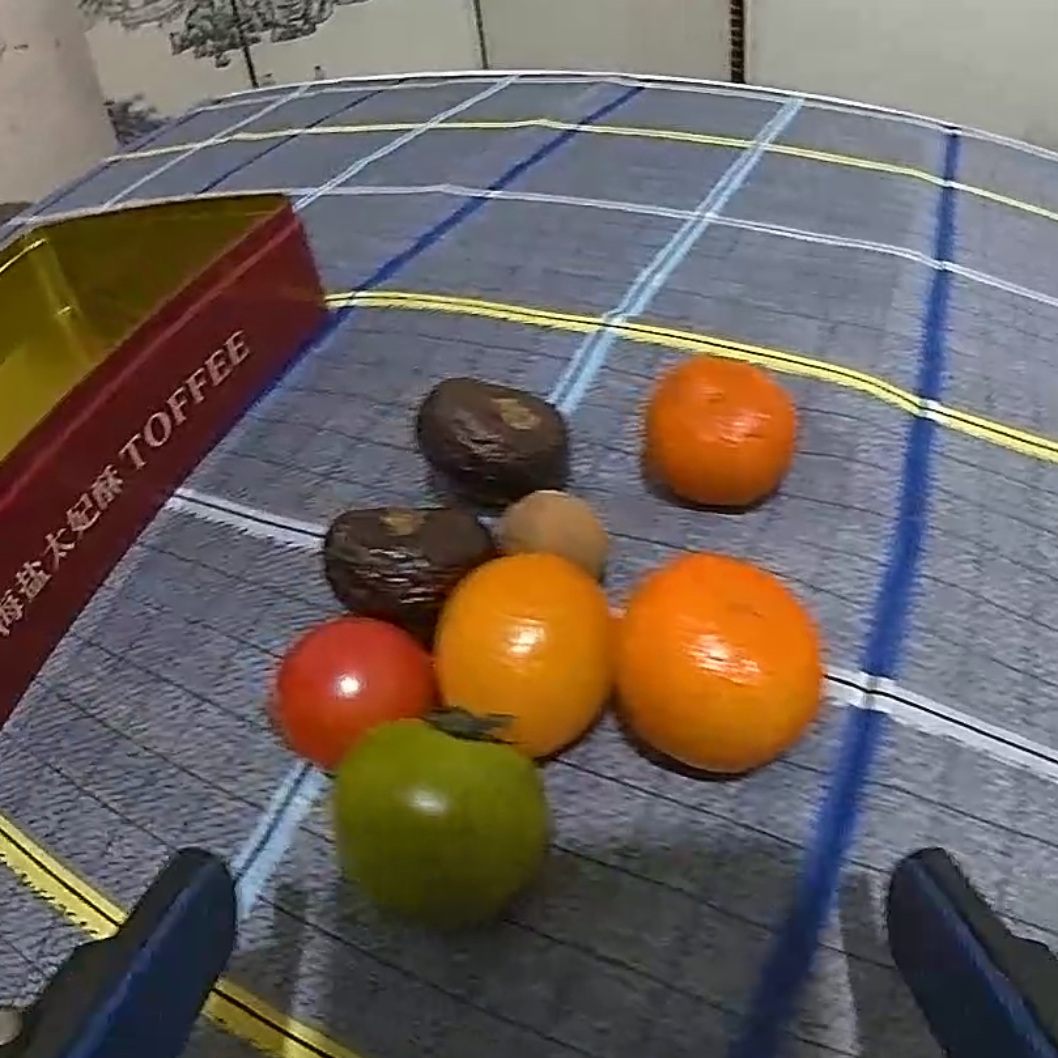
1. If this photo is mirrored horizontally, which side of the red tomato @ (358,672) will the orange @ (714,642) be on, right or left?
left
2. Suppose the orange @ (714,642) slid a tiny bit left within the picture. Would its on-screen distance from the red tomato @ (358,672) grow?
no
